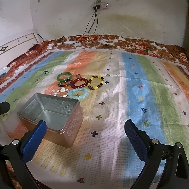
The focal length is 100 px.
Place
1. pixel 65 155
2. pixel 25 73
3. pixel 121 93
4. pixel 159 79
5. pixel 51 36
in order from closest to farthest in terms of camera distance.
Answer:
pixel 65 155 < pixel 121 93 < pixel 159 79 < pixel 25 73 < pixel 51 36

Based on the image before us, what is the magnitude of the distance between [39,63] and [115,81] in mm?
559

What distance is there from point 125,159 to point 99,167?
5.6 cm

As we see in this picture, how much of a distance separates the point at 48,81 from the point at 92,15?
961 millimetres

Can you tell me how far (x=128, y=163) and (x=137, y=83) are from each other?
1.037ft

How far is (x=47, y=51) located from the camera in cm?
83.2

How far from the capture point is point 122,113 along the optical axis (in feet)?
0.884

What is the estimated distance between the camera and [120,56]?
0.629 meters

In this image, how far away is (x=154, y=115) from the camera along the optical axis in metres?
0.259

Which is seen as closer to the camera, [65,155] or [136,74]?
[65,155]

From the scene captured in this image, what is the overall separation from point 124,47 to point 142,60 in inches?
11.22

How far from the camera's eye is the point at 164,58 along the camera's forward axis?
0.692 m

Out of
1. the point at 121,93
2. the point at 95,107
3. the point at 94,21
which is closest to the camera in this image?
the point at 95,107

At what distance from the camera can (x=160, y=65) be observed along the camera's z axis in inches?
22.07

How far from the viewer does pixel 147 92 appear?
13.57 inches

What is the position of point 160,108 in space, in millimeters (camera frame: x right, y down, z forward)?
(228, 47, 278)

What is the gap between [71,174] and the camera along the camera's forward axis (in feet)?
0.455

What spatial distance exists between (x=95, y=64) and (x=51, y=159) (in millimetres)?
494

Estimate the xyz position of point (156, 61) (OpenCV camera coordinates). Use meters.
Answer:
(0.481, -0.247, 0.608)

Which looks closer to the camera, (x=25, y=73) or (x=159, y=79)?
(x=159, y=79)

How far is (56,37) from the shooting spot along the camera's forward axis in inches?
42.80

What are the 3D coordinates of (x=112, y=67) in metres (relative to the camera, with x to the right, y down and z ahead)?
(0.096, -0.141, 0.495)

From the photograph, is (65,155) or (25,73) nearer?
(65,155)
